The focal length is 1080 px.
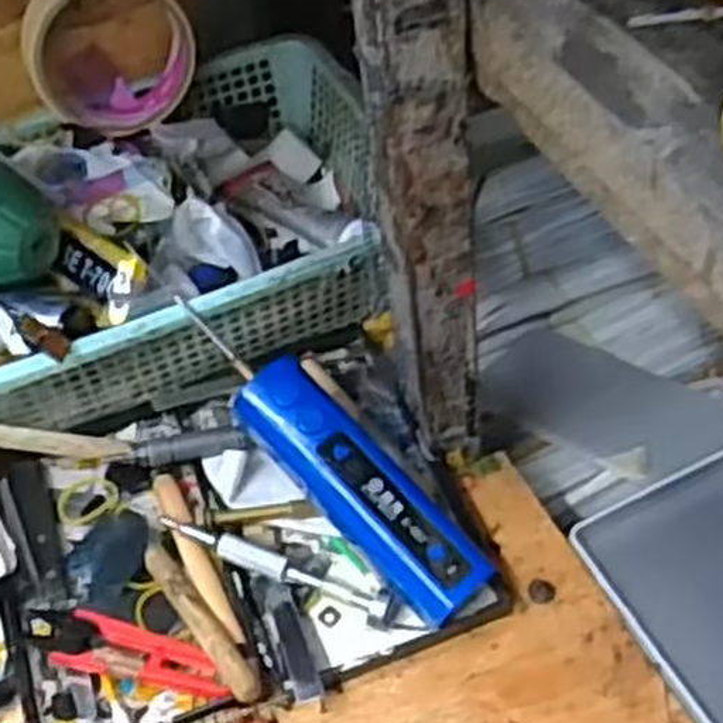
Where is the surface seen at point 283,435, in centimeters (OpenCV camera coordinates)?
(-3.3, 3.1, 44.6)

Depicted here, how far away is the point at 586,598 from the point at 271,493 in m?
0.147

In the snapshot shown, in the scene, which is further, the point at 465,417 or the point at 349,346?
the point at 349,346

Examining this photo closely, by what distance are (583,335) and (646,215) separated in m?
0.376

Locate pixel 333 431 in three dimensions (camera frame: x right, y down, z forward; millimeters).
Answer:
(-11, 29, 447)

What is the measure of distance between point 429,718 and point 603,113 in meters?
0.246

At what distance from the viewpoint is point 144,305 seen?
493 millimetres

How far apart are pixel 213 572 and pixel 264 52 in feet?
1.010

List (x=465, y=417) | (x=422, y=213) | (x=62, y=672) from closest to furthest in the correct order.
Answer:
(x=422, y=213) < (x=62, y=672) < (x=465, y=417)

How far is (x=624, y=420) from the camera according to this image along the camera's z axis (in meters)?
0.589

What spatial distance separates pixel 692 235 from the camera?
0.285m

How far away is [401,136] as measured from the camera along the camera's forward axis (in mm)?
378

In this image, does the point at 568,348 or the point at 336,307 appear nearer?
the point at 336,307

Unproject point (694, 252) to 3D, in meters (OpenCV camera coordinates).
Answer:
(0.089, -0.029, 0.288)

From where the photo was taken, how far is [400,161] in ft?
1.271

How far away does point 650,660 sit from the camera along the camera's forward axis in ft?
1.405

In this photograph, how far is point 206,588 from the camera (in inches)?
17.99

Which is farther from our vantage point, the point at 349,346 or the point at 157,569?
the point at 349,346

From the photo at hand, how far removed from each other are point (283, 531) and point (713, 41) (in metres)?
0.275

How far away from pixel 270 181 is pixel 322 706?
0.296m

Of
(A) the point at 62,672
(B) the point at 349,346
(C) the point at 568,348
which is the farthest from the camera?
(C) the point at 568,348

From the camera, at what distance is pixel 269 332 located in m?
0.532

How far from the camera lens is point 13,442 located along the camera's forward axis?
1.646 ft
